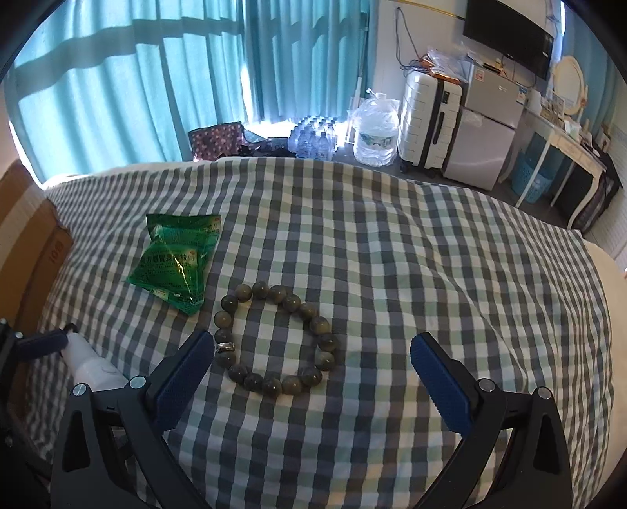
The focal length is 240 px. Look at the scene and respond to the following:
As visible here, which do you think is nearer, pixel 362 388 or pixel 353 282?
pixel 362 388

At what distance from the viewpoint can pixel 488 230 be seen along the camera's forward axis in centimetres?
18.1

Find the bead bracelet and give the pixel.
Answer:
(274, 341)

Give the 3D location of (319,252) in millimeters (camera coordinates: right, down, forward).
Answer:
(4, -7, 179)

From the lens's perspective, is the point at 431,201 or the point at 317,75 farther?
the point at 317,75

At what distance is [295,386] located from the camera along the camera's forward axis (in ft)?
0.40

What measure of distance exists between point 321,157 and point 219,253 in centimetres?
130.1

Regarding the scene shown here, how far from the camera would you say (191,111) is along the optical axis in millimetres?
1090

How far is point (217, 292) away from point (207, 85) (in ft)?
5.09

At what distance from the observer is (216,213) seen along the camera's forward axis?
198 mm

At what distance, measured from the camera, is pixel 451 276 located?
166 mm

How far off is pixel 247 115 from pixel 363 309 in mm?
1928

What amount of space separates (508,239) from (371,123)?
4.188 ft

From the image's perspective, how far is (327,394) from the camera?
0.12m

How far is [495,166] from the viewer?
3.666 feet

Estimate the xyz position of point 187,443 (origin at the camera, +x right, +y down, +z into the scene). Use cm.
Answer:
(-7.7, 11.0, 10.1)

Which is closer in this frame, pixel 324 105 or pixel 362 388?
pixel 362 388

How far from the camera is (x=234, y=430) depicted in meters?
0.11
